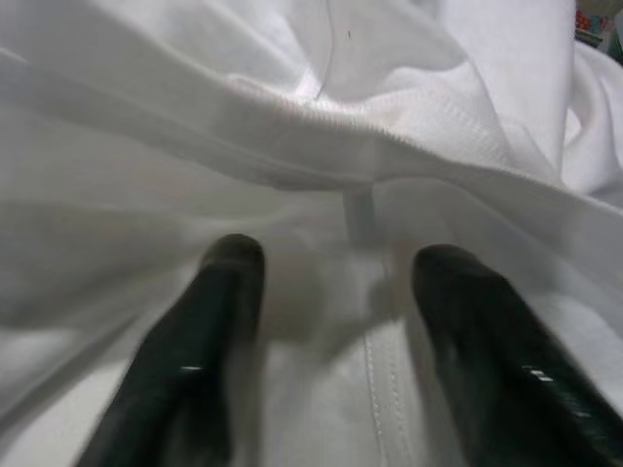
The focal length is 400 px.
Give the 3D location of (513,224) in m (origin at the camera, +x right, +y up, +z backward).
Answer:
(0.053, 0.003, -0.106)

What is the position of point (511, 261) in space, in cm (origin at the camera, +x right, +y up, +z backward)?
(5.3, -0.7, -10.8)

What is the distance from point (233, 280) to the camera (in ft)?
0.242

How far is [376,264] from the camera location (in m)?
0.113

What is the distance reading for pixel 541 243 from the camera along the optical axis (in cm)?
10.6

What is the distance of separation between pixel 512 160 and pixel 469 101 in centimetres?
1.9

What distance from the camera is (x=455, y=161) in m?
0.097

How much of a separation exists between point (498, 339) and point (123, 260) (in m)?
0.085

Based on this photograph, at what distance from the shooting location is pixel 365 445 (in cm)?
9.7

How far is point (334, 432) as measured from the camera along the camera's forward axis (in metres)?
0.097

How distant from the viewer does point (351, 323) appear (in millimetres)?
109

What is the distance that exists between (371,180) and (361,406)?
58 mm

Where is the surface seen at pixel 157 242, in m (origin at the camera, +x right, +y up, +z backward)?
(-0.040, -0.002, -0.099)

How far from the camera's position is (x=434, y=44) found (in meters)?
0.116

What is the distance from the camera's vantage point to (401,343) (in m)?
0.106

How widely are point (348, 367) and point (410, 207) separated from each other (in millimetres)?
46

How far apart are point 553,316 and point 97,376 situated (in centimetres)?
11.6
